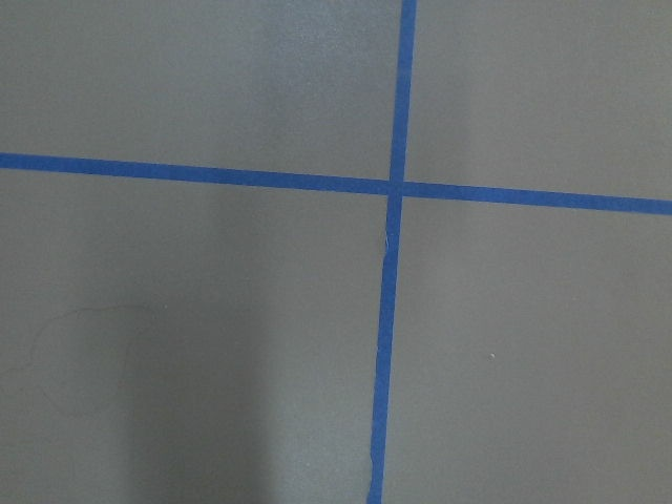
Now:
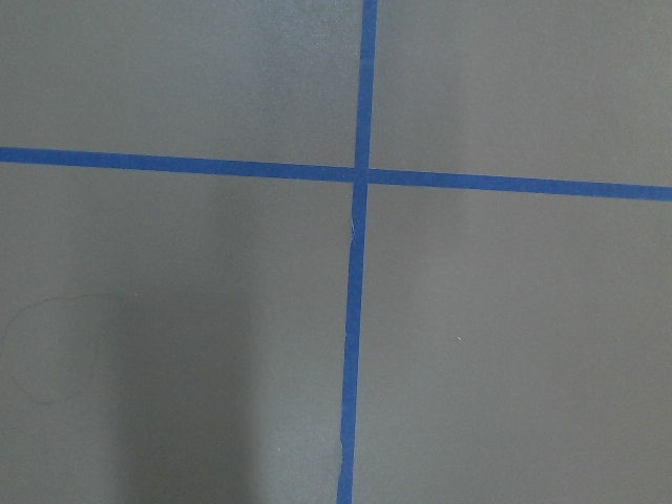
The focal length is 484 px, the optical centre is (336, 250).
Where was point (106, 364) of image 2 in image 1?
[135, 376]
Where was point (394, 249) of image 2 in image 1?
[428, 264]
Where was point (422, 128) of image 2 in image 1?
[459, 141]
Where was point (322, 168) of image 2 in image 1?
[357, 180]
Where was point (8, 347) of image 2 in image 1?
[37, 356]
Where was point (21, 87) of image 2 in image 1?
[53, 94]
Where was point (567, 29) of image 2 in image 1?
[608, 42]
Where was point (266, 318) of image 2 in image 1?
[297, 332]
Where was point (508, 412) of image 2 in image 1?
[540, 431]
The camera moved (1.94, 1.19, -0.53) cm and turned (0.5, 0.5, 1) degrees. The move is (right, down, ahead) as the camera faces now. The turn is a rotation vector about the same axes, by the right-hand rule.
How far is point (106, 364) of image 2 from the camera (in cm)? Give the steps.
In image 1: (135, 376)
Lens distortion: small
Corrected for the turn = (135, 376) rotated by (-0.5, -0.5, -1) degrees = (132, 385)
Parallax in x = 132 - 106 = 26 px
Pixels from centre = 132 - 336 = -204 px
Depth = (focal length * move right - pixels from centre * move ahead) / parallax = (484 * 1.94 - (-204) * (-0.53)) / 26 = (938.96 - 108.12) / 26 = 830.84 / 26 = 32.0 cm
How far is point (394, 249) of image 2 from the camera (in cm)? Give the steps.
In image 1: (428, 264)
Lens distortion: small
Corrected for the turn = (428, 264) rotated by (-0.5, -0.5, -1) degrees = (424, 267)
Parallax in x = 424 - 394 = 30 px
Pixels from centre = 424 - 336 = 88 px
Depth = (focal length * move right - pixels from centre * move ahead) / parallax = (484 * 1.94 - 88 * (-0.53)) / 30 = (938.96 - (-46.64)) / 30 = 985.6 / 30 = 32.9 cm
